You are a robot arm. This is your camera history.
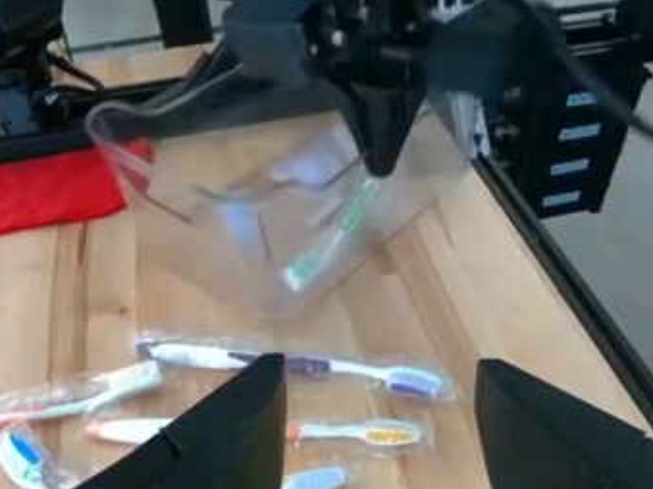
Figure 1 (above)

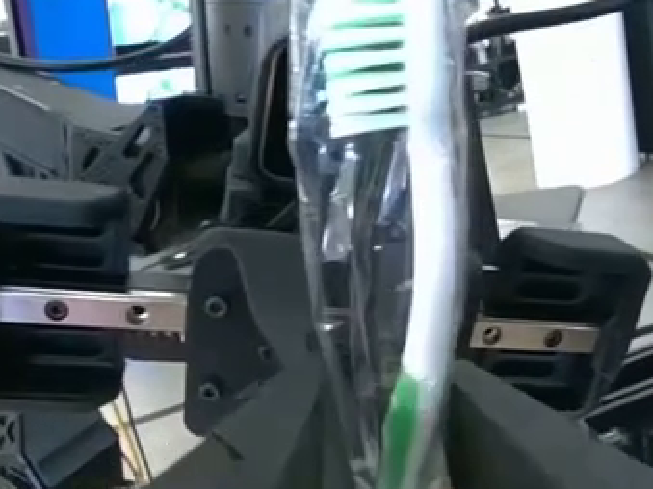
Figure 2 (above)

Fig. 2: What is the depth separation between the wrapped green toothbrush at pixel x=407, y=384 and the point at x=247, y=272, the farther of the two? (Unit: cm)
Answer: Around 5.2 cm.
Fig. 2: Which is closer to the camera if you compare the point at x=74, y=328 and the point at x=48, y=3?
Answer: The point at x=74, y=328.
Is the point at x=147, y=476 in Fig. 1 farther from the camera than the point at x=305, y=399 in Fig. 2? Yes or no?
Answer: No.
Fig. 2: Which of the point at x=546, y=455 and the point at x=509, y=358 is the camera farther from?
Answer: The point at x=509, y=358.
